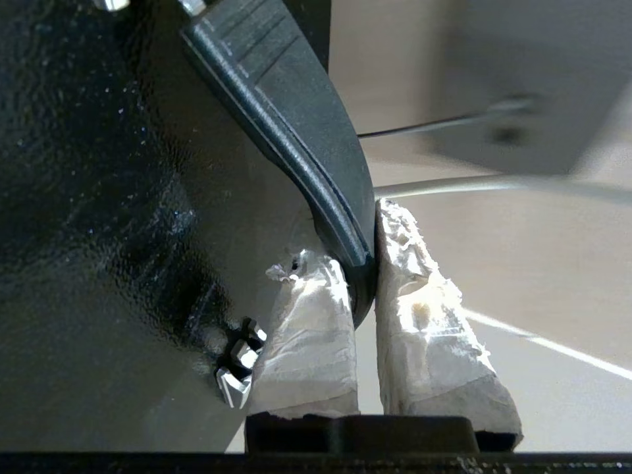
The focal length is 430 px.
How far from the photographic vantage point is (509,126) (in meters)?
0.25

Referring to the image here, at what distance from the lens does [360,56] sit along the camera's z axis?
25.1 centimetres

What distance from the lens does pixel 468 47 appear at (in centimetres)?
22.1

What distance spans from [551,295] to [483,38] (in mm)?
273

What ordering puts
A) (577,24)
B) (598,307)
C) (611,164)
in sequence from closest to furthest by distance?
(577,24) < (611,164) < (598,307)

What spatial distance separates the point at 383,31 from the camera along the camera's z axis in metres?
0.23

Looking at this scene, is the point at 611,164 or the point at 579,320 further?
the point at 579,320

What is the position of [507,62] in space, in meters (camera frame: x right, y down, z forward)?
(0.101, -0.091, 0.221)

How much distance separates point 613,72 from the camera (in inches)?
8.13

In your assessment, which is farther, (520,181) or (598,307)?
(598,307)

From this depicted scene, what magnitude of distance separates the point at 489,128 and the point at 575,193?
7.9 centimetres

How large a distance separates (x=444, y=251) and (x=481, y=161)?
0.13 metres

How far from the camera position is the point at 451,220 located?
1.151 ft

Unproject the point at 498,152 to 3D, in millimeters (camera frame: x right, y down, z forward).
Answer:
(119, -55, 273)

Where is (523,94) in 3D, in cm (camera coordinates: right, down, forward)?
(11.5, -7.9, 23.3)

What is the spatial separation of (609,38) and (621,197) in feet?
0.39

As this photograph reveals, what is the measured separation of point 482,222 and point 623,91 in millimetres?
143

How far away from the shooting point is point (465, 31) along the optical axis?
0.703 ft

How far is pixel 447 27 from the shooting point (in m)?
0.21

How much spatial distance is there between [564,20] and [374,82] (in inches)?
4.08

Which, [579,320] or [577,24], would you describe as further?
[579,320]

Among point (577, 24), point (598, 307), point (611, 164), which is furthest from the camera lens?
point (598, 307)

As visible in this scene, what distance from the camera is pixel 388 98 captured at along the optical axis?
26.7cm
